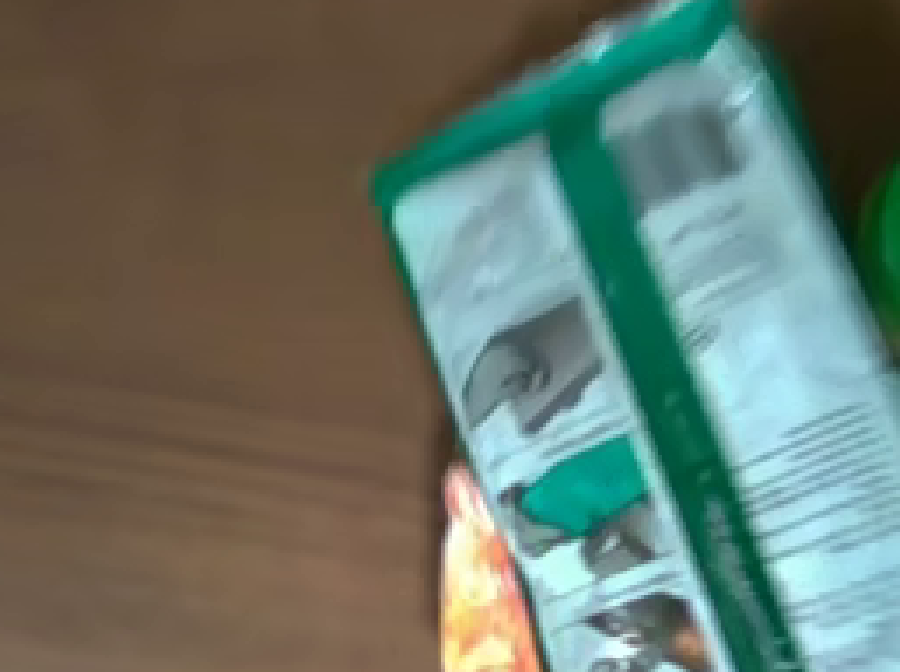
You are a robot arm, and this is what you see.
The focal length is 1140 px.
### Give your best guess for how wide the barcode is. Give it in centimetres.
about 3.3 cm

